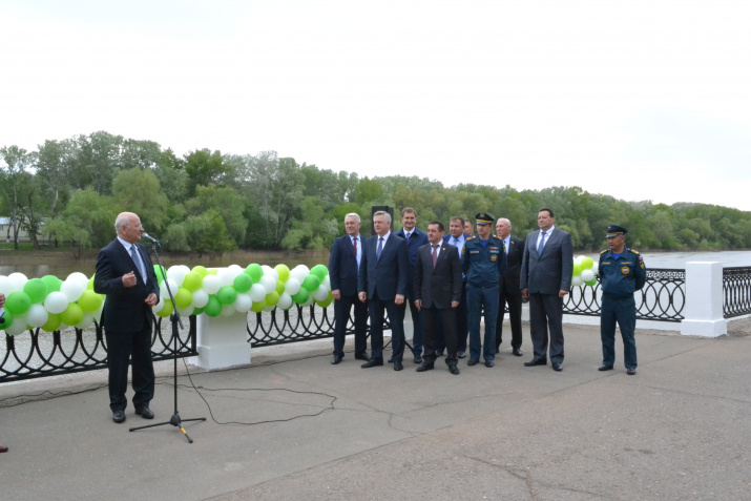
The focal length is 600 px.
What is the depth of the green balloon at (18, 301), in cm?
541.4
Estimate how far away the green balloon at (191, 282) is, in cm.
645.3
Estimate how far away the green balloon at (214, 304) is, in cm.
666.0
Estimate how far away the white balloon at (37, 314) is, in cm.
553.9
